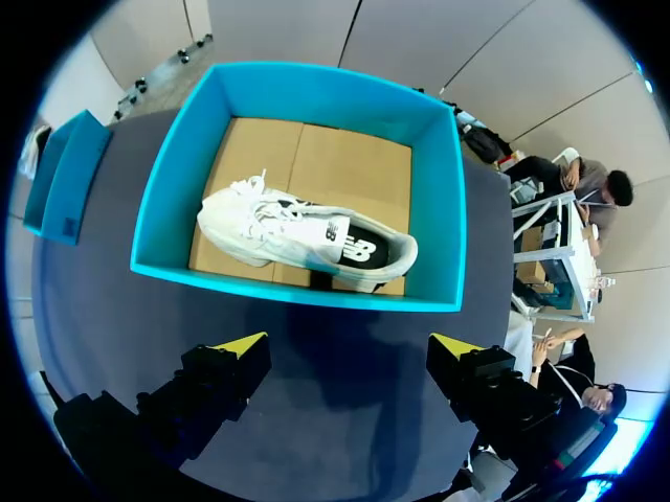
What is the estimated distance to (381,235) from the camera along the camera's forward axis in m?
0.279

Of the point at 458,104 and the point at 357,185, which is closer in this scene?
the point at 357,185

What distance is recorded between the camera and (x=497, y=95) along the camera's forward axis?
1027 mm

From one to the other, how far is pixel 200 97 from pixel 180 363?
0.415 metres

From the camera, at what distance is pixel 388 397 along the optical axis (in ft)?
1.110

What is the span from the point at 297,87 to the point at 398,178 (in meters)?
0.234

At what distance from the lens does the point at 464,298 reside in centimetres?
39.0

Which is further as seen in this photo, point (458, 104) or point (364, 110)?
point (458, 104)

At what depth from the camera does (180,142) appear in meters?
0.189

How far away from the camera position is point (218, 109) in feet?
0.815

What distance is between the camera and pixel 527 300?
48.24 inches

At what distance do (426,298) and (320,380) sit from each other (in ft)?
0.691

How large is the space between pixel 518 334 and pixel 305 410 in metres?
0.806

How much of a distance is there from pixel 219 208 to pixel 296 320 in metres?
0.195

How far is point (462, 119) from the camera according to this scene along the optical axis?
1476mm

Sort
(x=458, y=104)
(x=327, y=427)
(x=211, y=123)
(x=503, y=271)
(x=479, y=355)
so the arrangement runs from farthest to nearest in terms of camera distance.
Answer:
(x=458, y=104) → (x=503, y=271) → (x=327, y=427) → (x=211, y=123) → (x=479, y=355)

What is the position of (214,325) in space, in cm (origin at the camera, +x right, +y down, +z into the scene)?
(-21.2, 10.7, 28.6)

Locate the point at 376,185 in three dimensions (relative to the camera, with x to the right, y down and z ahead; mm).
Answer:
(46, -123, 362)

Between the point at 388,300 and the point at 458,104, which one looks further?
the point at 458,104

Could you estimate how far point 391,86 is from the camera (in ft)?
0.785

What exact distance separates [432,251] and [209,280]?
0.271m

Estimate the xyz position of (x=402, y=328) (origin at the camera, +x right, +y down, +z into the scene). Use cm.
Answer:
(9.0, 12.2, 35.4)

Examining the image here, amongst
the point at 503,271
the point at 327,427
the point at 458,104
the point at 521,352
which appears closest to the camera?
the point at 327,427
